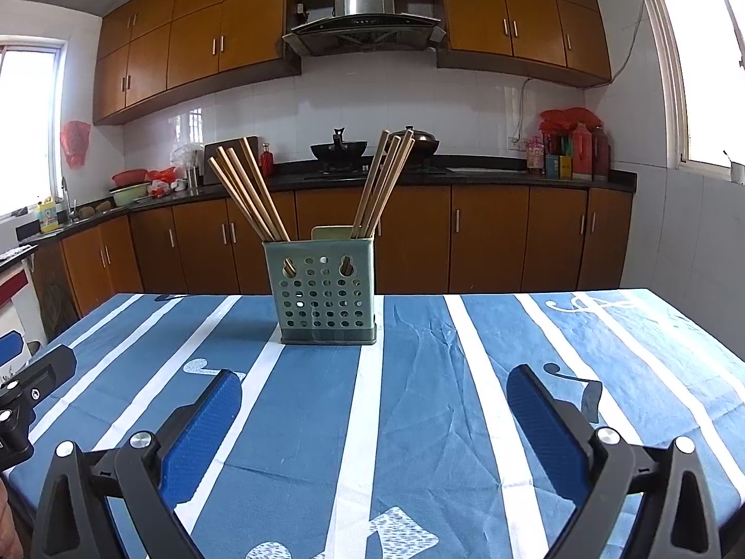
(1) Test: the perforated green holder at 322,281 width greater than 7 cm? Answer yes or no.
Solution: yes
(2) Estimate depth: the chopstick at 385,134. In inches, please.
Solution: 11.3 in
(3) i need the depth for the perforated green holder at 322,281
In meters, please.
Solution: 0.388 m
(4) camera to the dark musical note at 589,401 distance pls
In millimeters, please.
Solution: 277 mm
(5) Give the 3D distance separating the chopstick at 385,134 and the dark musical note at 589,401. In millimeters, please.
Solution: 356 mm
